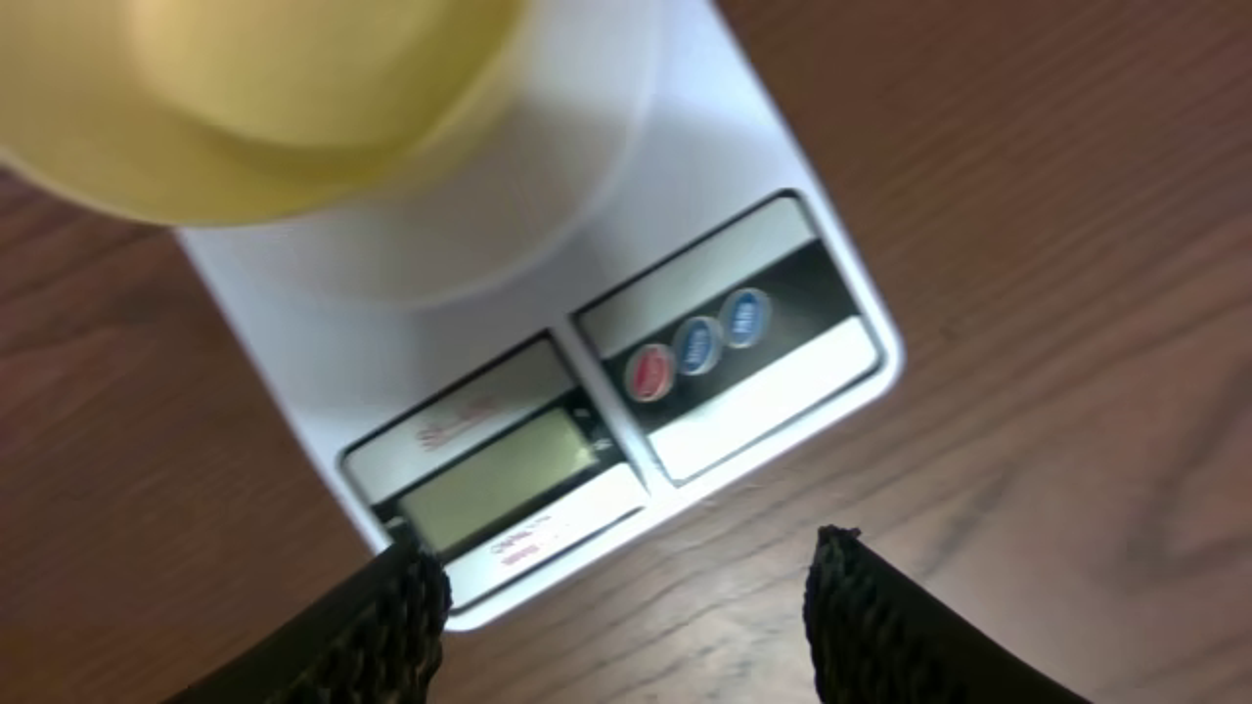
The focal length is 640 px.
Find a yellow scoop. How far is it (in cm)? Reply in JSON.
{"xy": [202, 110], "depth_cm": 14.3}
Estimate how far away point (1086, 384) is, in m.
0.18
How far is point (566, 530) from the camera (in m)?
0.17
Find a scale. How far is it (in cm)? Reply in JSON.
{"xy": [529, 409], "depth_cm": 16.8}
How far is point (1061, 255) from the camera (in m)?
0.18
